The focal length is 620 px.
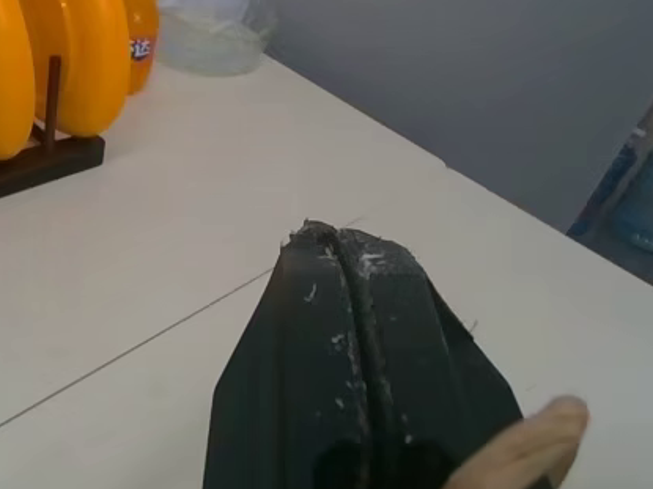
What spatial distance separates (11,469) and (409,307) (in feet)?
0.891

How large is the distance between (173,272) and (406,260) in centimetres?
34.2

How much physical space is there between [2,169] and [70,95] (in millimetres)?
67

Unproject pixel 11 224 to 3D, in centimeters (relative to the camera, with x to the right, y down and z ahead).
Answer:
(-20.5, -1.3, 39.0)

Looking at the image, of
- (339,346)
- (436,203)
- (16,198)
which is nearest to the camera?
(339,346)

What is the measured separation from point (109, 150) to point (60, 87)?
0.090 metres

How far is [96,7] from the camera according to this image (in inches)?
14.18

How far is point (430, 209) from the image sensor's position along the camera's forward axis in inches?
23.03

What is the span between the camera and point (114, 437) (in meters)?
0.306

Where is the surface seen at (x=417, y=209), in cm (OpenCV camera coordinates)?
(8.3, -3.2, 57.8)

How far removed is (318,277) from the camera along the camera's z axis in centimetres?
7.5

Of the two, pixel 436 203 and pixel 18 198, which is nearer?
pixel 18 198

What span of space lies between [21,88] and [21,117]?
2.1cm

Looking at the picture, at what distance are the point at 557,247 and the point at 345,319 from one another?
574 millimetres

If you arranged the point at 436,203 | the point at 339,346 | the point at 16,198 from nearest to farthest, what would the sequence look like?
the point at 339,346 → the point at 16,198 → the point at 436,203

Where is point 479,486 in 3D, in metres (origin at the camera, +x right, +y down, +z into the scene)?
(0.015, 0.024, 0.066)

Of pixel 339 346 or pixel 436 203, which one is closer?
pixel 339 346

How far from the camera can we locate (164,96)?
0.590 m

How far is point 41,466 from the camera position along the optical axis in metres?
0.283

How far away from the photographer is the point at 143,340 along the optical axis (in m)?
0.356

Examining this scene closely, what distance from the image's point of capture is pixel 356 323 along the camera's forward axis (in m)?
0.070

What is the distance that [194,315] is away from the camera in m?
0.384
